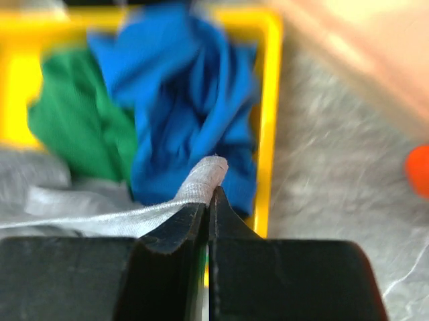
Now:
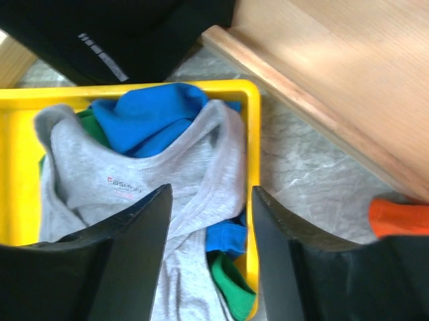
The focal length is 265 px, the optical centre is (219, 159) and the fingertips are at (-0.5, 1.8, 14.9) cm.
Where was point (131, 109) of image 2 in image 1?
[130, 37]
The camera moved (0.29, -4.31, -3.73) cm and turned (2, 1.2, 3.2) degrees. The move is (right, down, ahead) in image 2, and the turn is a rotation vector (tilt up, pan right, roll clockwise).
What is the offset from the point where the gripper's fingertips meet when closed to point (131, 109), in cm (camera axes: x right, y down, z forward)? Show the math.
Match in image 1: (130, 37)
Lens distortion: small
Corrected for the turn = (130, 37) rotated by (-2, -1.2, -3.2) degrees = (119, 52)
Disparity in y = 52 − 109 = -57 px
Pixels from centre = 52 − 159 = -107 px
Depth = (focal length × move down − pixels from centre × move ahead) / disparity = (265 × (-4.31) − (-107) × (-3.73)) / (-57) = (-1142.15 − 399.11) / (-57) = -1541.26 / (-57) = 27.0 cm
Right of the camera = (x − centre x) × depth / focal length = (131 − 219) × 27.0 / 265 = -9.0 cm
Down from the camera = (y − centre y) × depth / focal length = (109 − 159) × 27.0 / 265 = -5.1 cm
Offset = (right, down, depth) − fingertips = (-9.0, -5.1, 27.0) − (-0.5, 1.8, 14.9) = (-8.5, -6.9, 12.1) cm
Would the fingertips close on that exact spot? no
